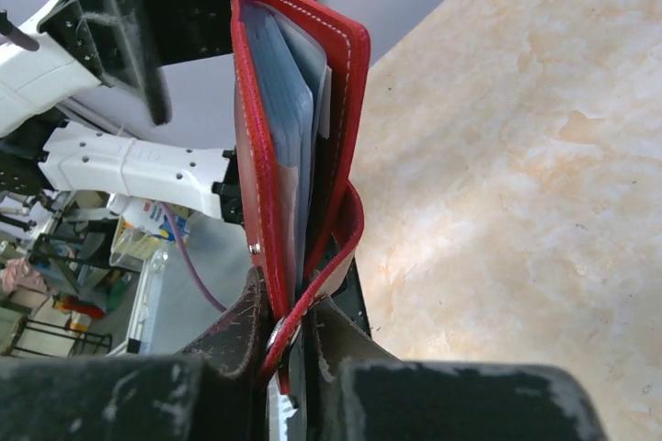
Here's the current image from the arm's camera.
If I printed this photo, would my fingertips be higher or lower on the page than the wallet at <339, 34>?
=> lower
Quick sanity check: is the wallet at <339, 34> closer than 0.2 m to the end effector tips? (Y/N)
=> Y
